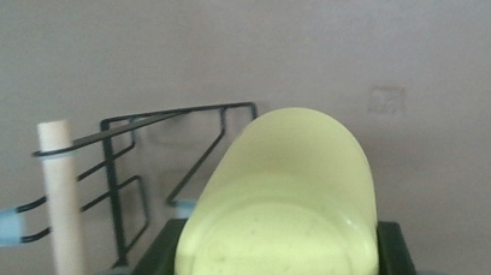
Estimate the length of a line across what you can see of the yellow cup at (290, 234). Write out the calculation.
True size ≈ 5.4 cm
Opposite edges: (182, 234), (374, 234)
Apparent size = 374 - 182 = 192 px
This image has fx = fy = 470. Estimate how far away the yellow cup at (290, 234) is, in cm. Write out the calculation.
Distance = focal length · true size / apparent size = 470 · 5.4 / 192 = 13.2 cm
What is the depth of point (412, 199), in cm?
38.3
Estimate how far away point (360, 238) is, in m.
0.126
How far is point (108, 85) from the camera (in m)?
0.400
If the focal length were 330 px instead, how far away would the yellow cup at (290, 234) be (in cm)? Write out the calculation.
Distance = focal length · true size / apparent size = 330 · 5.4 / 192 = 9.3 cm
